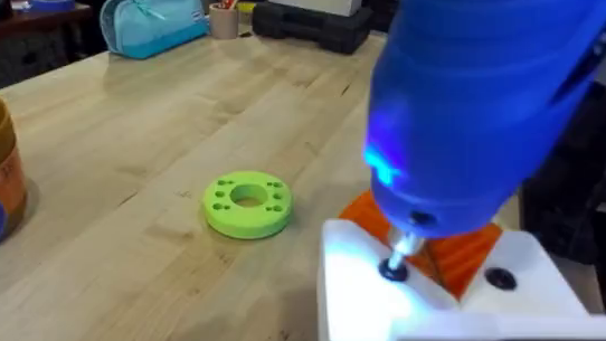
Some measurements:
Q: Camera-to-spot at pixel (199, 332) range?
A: around 30.5 cm
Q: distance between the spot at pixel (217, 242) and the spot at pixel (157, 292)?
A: around 7.1 cm
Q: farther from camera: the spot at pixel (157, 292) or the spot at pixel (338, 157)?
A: the spot at pixel (338, 157)
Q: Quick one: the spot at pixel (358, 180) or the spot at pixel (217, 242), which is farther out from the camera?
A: the spot at pixel (358, 180)
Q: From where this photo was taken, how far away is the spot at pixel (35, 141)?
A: around 48.6 cm
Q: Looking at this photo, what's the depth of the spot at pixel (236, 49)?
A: around 80.5 cm
